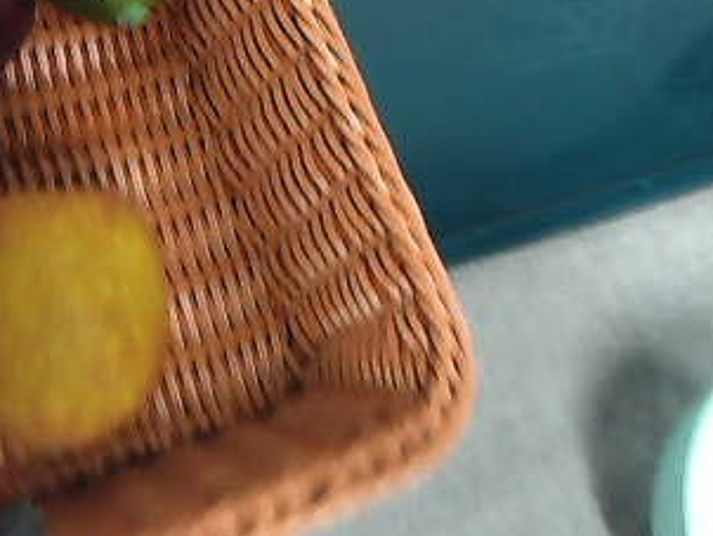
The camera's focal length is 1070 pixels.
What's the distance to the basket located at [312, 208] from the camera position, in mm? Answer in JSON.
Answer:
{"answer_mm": 331}
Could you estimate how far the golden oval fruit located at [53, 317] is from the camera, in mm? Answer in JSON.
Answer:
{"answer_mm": 281}
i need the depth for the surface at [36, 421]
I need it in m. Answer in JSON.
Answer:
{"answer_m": 0.281}
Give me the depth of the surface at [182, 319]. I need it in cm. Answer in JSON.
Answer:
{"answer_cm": 34.0}
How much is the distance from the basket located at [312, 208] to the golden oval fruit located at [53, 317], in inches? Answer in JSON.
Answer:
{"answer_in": 3.4}
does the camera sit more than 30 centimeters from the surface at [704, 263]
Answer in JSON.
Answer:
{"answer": true}
